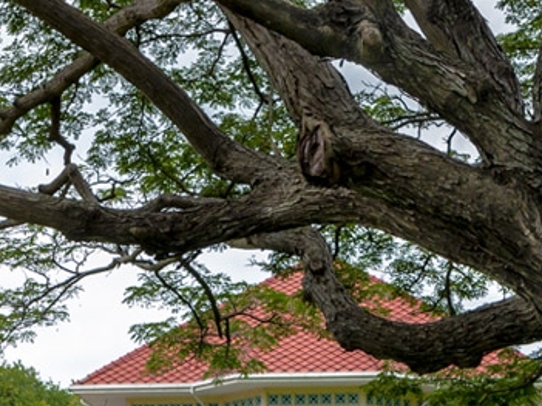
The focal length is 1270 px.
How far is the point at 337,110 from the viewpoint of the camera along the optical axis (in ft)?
21.0

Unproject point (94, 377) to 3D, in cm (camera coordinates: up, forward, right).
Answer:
(-416, 3041, -419)

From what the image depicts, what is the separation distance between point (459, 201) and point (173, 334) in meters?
7.08

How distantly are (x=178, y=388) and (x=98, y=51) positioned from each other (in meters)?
24.1

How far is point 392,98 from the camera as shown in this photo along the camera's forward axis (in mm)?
11774

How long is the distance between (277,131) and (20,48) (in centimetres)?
259

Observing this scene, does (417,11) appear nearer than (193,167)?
Yes

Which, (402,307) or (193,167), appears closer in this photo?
(193,167)

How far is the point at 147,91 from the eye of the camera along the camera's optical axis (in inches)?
265

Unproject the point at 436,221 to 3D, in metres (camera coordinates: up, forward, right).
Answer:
(-0.09, 5.88, 0.77)

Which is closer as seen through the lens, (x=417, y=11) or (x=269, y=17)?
(x=269, y=17)

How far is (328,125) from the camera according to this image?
5.99 m

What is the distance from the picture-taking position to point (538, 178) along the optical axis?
5678 mm

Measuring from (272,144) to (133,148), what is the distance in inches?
56.5

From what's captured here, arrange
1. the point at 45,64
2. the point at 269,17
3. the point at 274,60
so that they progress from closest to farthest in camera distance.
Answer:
the point at 269,17 < the point at 274,60 < the point at 45,64

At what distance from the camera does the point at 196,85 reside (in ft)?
40.7

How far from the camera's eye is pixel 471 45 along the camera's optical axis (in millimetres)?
6637

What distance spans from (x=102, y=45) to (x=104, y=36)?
1.9 inches

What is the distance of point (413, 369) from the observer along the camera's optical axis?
25.8ft

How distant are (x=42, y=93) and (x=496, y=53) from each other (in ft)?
12.4

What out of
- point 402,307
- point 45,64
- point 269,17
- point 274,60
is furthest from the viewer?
point 402,307

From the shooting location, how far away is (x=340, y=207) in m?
6.36

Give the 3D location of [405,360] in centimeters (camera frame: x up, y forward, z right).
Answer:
(-96, 772, 82)
